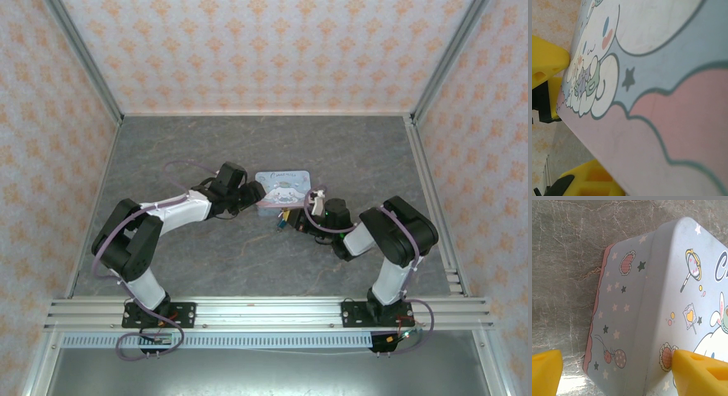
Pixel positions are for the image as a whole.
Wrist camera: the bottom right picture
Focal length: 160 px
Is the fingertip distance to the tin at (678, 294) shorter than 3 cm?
no
